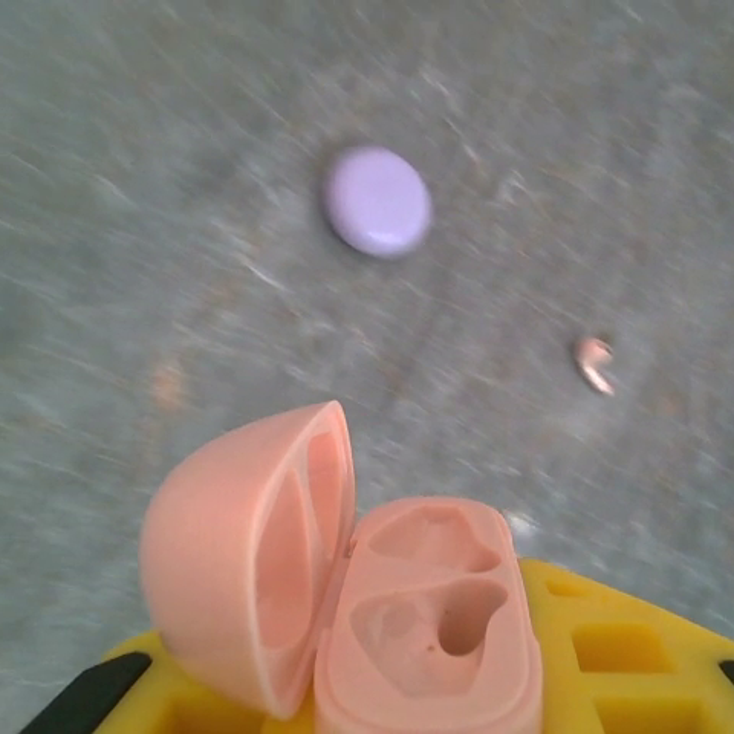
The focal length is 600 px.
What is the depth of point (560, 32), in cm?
37.0
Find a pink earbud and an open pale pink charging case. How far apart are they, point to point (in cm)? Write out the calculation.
Pink earbud: at (595, 364), depth: about 34.2 cm
Open pale pink charging case: at (424, 627), depth: about 6.5 cm
Offset across the image: about 10.2 cm
Depth offset = 34.2 - 6.5 = 27.7 cm
Total distance = sqrt(offset across the image^2 + depth offset^2) = sqrt(10.2^2 + 27.7^2) = 29.5 cm
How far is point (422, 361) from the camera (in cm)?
29.0
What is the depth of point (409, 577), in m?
0.069
